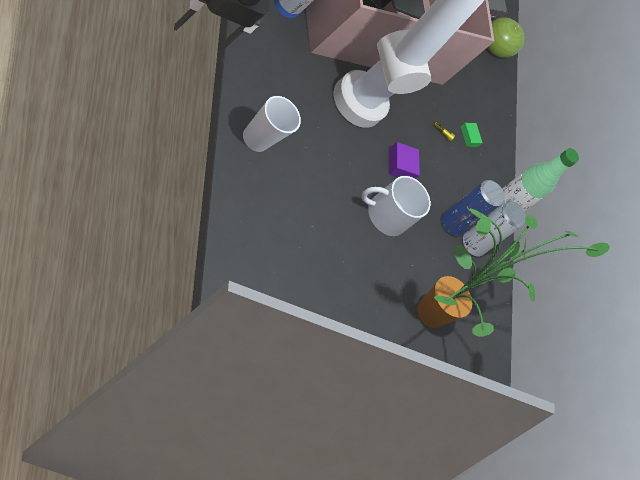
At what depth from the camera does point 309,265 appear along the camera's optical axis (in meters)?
4.518

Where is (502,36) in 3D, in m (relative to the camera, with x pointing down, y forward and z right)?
(-0.394, 4.970, 0.354)

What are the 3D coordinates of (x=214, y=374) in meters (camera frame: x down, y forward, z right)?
(0.234, 4.471, -0.184)

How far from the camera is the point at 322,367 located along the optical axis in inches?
174.33

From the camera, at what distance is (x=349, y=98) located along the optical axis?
470.5 centimetres

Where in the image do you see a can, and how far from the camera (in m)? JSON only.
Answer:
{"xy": [507, 222], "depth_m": 4.650}

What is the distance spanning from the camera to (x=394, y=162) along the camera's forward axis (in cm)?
471.7

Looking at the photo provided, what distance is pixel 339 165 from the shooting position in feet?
15.306

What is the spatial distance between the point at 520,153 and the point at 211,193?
1232mm

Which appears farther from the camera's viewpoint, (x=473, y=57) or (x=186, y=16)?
(x=473, y=57)

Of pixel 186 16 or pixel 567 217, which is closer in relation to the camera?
pixel 186 16

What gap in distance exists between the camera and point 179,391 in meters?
4.529

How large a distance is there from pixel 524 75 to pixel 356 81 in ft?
3.234

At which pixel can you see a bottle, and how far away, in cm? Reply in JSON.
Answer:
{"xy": [538, 180], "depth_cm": 471.0}

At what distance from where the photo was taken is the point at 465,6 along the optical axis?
443.2cm

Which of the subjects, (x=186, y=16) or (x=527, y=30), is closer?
(x=186, y=16)

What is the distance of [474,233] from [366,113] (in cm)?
29.7

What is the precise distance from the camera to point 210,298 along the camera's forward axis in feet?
14.062

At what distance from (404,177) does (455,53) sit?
313 millimetres
